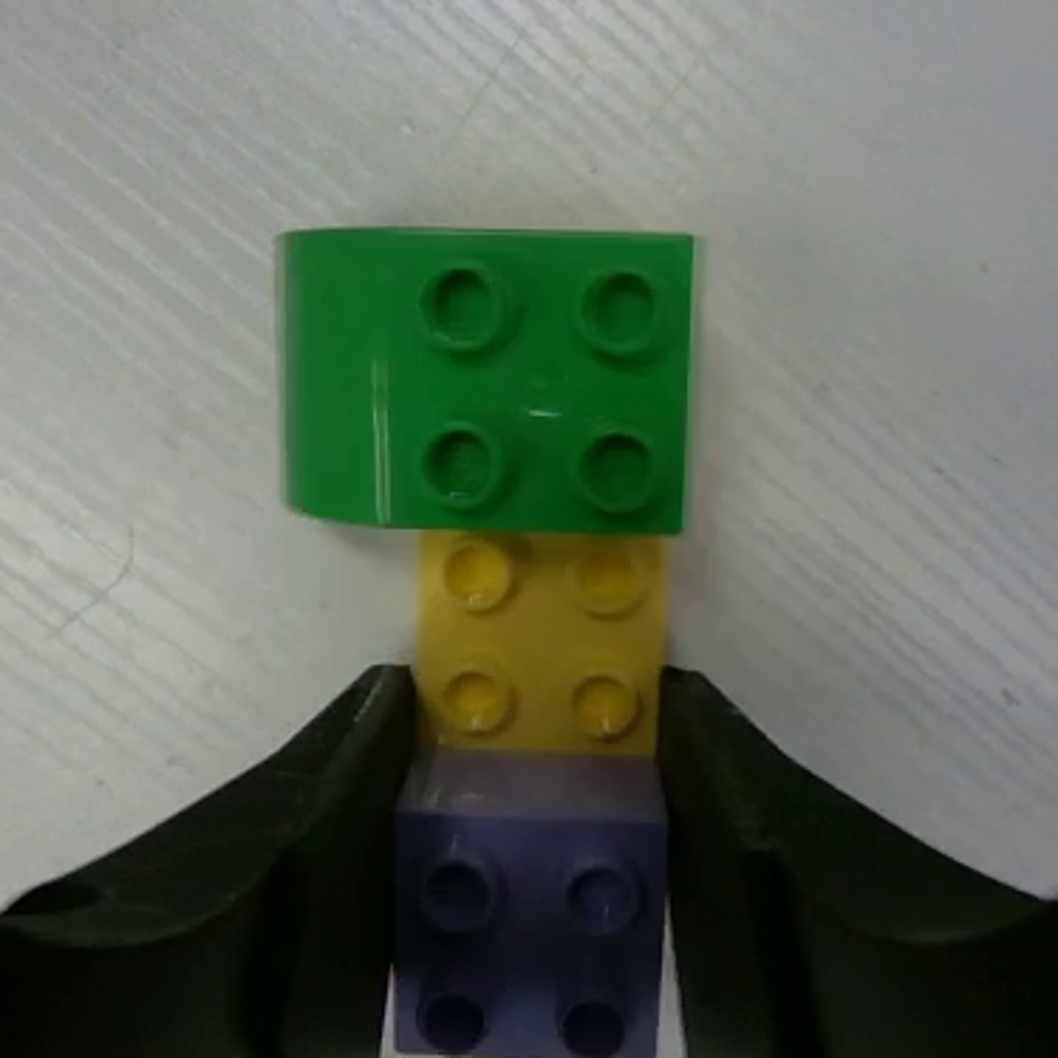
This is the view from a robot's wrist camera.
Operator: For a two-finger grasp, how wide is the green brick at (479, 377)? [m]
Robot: About 0.030 m
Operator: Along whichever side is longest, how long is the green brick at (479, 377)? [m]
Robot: About 0.044 m
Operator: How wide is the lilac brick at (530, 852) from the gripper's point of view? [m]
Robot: About 0.029 m
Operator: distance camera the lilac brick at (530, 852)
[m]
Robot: About 0.122 m
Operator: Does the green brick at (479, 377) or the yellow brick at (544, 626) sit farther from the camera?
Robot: The yellow brick
